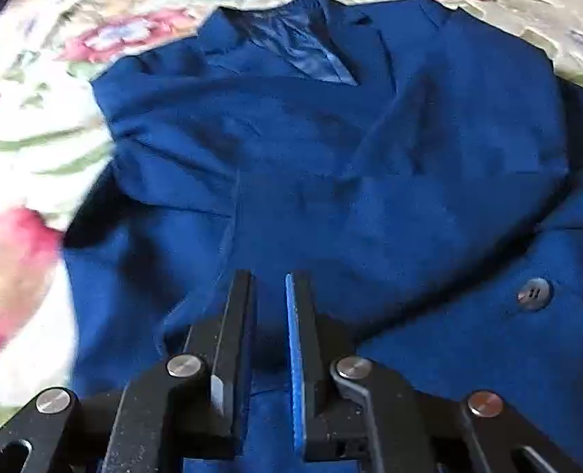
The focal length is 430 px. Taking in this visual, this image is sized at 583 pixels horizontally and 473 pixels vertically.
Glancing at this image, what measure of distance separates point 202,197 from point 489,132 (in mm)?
200

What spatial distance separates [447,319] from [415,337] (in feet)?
0.064

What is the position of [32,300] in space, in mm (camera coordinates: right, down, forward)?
(-159, 45, 229)

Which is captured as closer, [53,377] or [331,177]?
[53,377]

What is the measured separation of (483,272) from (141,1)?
71.4cm

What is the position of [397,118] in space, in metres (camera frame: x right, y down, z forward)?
(0.075, -0.081, 0.284)

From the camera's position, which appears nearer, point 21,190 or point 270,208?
point 270,208

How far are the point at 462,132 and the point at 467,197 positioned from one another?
81 mm

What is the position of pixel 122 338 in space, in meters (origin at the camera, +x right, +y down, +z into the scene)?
(-0.083, 0.053, 0.199)

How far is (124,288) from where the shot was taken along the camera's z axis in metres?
0.215

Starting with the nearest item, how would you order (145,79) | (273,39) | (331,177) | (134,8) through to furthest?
(331,177), (145,79), (273,39), (134,8)

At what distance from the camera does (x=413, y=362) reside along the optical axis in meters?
0.183

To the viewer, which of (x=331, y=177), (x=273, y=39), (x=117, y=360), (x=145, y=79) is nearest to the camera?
(x=117, y=360)

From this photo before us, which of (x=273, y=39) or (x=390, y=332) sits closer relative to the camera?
(x=390, y=332)

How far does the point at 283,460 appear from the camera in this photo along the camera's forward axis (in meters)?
0.160

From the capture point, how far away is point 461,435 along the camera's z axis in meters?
0.063

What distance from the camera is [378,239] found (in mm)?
218

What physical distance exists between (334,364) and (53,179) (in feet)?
1.020

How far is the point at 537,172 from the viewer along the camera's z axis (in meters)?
0.229

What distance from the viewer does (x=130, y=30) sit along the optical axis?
0.532m

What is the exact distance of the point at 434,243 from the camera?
21.1cm

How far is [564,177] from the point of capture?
220 mm

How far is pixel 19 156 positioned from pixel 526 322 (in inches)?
16.23
